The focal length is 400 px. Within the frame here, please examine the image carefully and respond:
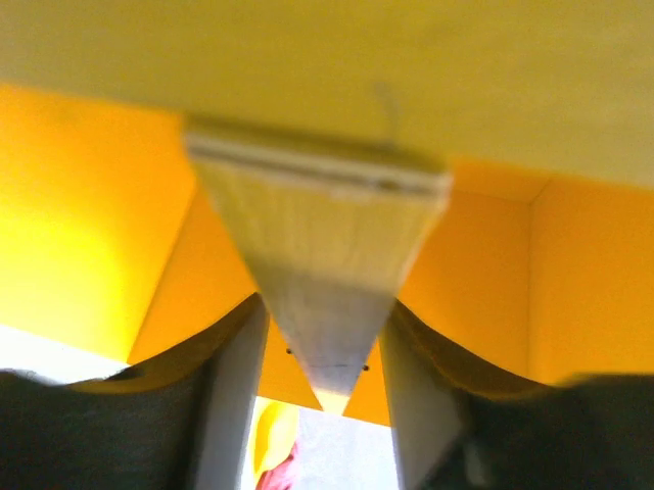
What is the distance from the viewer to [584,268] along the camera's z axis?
10.97 inches

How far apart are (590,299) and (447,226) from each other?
141mm

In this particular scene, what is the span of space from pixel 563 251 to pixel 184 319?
1.055 ft

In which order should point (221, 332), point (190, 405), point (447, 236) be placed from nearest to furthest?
point (190, 405) < point (221, 332) < point (447, 236)

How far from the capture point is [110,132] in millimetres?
255

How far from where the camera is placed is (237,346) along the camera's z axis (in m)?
0.132

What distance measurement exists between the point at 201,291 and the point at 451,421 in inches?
12.21

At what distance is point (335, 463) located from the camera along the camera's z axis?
713 mm

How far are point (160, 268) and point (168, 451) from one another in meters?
0.295

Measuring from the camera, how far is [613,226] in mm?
260

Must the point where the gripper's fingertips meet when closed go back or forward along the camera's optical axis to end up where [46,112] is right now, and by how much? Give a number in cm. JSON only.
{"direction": "forward", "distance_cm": 5.5}

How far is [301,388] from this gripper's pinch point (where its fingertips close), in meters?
0.202

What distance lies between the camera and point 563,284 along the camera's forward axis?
0.299 meters

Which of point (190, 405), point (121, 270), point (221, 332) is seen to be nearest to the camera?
point (190, 405)

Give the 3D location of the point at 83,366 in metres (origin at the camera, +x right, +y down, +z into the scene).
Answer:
(-0.183, 0.087, 0.292)

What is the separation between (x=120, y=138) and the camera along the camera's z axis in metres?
0.265

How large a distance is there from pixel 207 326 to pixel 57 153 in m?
0.174

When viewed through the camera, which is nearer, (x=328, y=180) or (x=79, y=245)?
(x=328, y=180)

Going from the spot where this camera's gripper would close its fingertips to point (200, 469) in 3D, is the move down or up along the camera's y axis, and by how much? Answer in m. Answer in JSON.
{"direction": "down", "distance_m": 0.039}

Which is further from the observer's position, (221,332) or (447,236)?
(447,236)

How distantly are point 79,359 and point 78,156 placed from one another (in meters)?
0.150

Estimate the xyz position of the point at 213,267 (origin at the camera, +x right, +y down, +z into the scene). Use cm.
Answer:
(-10.9, 1.6, 37.0)

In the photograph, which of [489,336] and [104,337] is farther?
[489,336]

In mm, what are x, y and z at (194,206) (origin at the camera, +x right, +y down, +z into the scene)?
(-132, -43, 388)

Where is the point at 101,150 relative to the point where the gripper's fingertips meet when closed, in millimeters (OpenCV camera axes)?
(-141, -82, 100)

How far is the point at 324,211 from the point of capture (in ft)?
0.281

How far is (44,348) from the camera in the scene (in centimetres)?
25.3
